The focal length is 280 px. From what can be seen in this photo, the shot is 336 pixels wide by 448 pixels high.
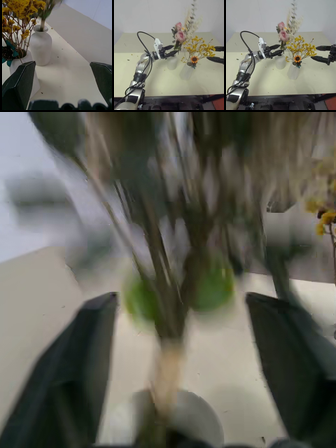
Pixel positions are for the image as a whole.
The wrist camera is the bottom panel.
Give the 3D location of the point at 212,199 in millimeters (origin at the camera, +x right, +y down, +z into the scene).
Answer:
(16, -29, 101)

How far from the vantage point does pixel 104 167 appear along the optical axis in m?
0.09

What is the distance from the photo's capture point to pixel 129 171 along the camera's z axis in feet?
0.30

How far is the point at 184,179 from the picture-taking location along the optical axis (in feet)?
0.32

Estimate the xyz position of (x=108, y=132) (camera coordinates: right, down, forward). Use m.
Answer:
(-0.018, -0.045, 0.083)

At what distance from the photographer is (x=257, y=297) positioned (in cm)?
10.4

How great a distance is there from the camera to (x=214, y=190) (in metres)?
0.10

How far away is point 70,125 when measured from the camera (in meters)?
0.08

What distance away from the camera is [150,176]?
0.306 feet

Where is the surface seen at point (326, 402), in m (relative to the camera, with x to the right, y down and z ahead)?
(0.039, 0.030, 0.069)

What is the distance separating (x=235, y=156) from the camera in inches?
3.67

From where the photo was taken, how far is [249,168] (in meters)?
0.10
